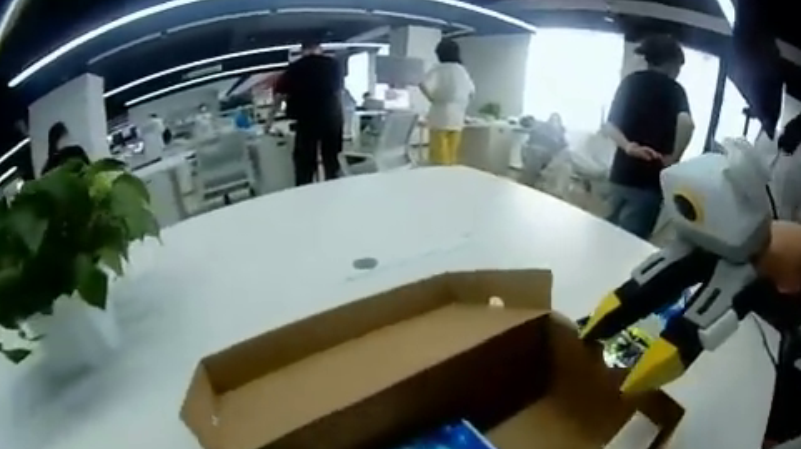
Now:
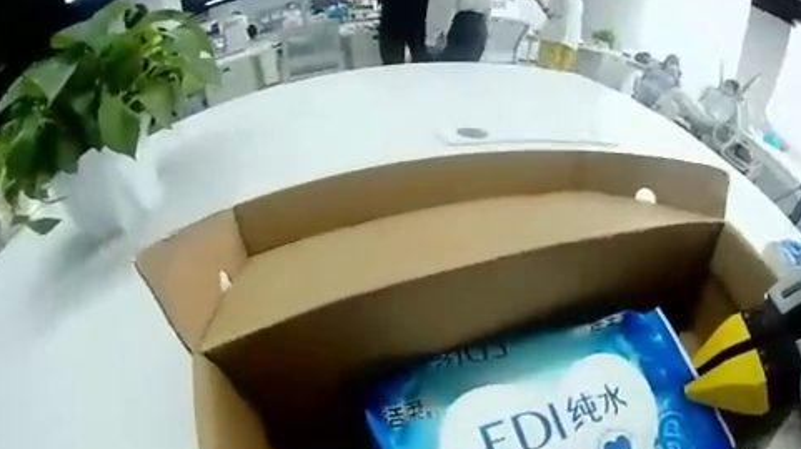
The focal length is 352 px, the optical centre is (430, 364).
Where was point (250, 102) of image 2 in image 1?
[179, 233]
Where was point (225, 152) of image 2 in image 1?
[167, 293]
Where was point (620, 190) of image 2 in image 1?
[478, 299]
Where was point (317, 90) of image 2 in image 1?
[234, 222]
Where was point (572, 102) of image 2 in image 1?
[452, 203]
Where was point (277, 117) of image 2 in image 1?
[205, 255]
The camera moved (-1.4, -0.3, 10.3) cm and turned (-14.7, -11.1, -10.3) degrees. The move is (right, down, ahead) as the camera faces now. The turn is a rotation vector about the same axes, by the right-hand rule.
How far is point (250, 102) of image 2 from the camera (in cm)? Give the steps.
Same point in image 1: (179, 233)
Lens distortion: too large to triangulate
Depth ~ 54.6 cm
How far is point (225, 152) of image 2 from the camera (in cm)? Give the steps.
Same point in image 1: (167, 293)
Lens distortion: too large to triangulate
Depth ~ 38.0 cm
